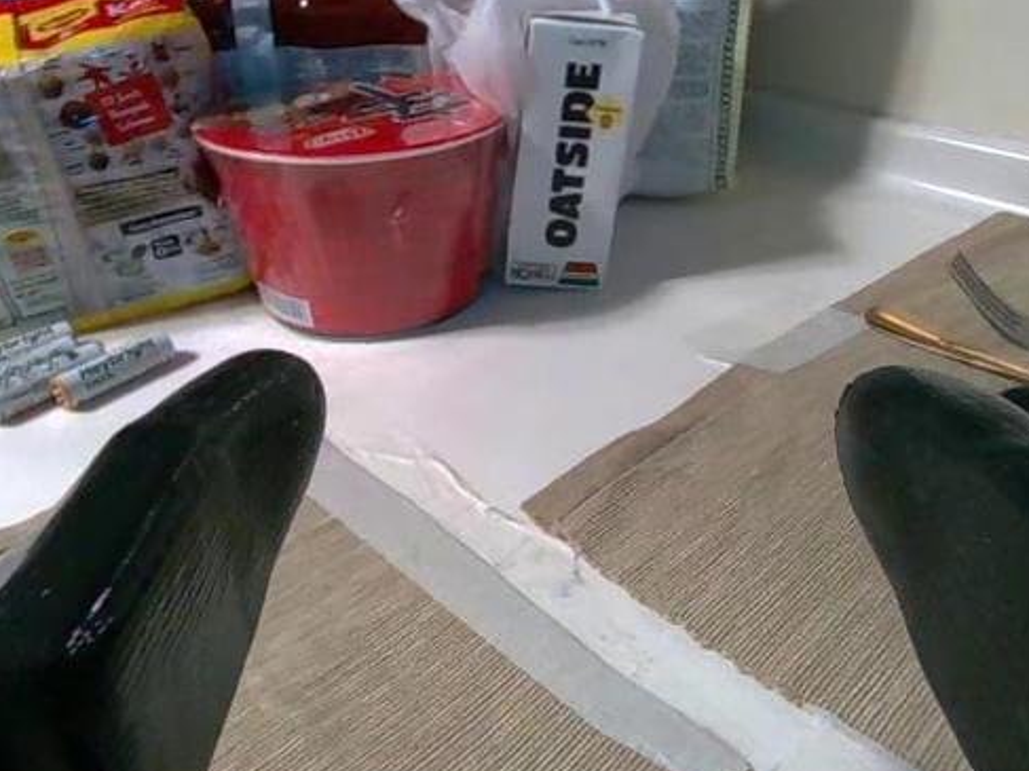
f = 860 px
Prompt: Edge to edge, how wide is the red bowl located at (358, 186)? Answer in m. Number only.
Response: 0.107

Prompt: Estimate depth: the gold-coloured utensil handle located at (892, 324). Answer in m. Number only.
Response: 0.356

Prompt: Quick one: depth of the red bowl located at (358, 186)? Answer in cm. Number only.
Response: 31.8

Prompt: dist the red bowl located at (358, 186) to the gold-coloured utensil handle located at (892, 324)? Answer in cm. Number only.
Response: 22.5

